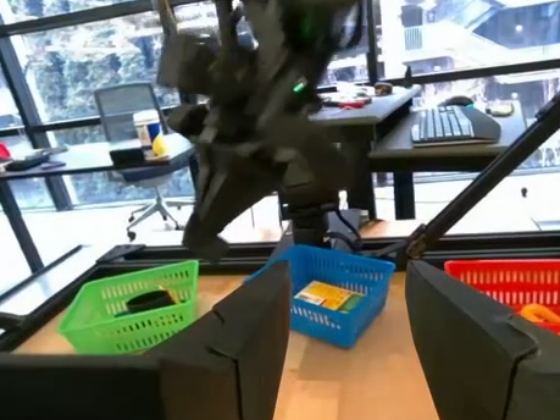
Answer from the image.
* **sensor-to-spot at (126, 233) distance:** 3131 mm.
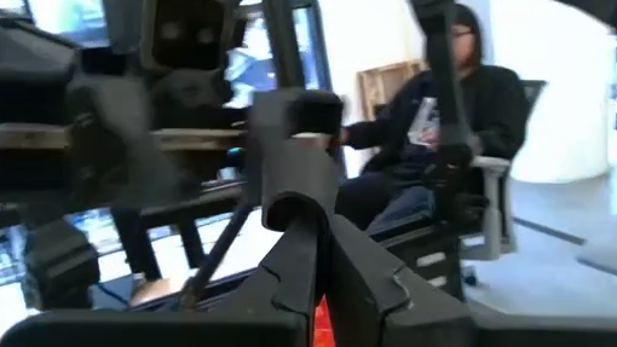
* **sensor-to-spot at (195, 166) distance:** 209 mm.
